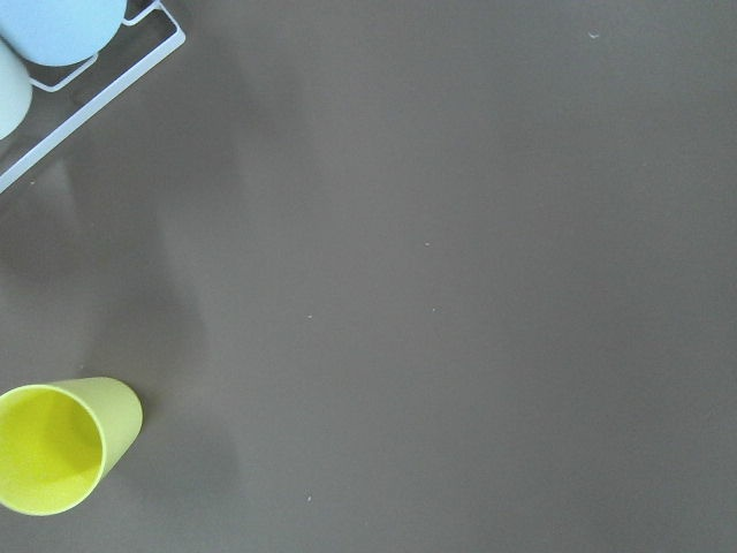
The z-distance from the camera to the point at (44, 433) is 13.6 inches.
The z-distance from the camera to the point at (267, 75) is 15.6 inches.
The z-distance from the camera to the point at (305, 227) is 15.7 inches.
The z-distance from the camera to the point at (175, 491) is 15.8 inches.
The z-distance from the camera to the point at (46, 456) is 13.4 inches.
The z-distance from the camera to the point at (215, 247) is 15.7 inches.
From the viewpoint of this photo, the point at (712, 466) is 15.8 inches away.
